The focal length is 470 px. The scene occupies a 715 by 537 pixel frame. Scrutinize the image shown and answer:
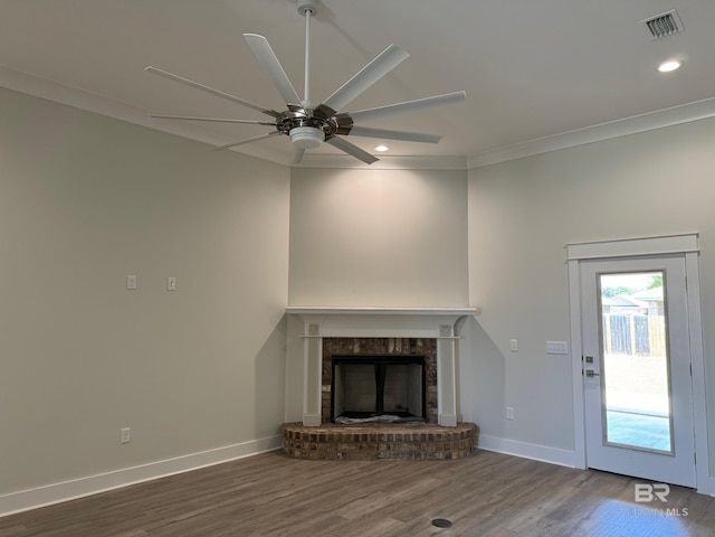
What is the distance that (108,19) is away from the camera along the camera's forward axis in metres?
2.86

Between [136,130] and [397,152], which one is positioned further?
[397,152]

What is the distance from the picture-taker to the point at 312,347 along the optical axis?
5090 millimetres

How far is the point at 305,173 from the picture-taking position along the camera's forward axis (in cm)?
540

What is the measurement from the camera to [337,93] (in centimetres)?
229

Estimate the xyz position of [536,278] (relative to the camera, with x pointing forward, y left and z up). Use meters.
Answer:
(4.84, -1.85, -0.10)

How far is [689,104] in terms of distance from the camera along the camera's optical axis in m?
3.96

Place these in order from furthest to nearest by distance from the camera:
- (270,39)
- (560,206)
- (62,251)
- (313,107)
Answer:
1. (560,206)
2. (62,251)
3. (270,39)
4. (313,107)

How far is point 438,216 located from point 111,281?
3.41 metres

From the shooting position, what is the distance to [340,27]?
2.90 m

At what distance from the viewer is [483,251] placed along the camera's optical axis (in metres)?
5.26

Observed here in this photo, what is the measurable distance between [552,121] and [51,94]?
426 centimetres

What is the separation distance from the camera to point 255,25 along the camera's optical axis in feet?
9.55

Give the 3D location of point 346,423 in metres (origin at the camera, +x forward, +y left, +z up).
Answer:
(5.06, 0.11, -1.67)

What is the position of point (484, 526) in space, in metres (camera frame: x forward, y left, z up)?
(3.21, -0.87, -1.76)

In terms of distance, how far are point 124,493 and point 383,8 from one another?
4.01 m

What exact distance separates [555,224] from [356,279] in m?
2.16

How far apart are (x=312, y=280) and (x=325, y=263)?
0.24 metres

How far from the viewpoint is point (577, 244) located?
4574 mm

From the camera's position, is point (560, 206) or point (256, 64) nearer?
point (256, 64)

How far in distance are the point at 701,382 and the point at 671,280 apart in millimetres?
859

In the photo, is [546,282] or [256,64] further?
[546,282]

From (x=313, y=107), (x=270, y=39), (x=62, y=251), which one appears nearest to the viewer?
(x=313, y=107)
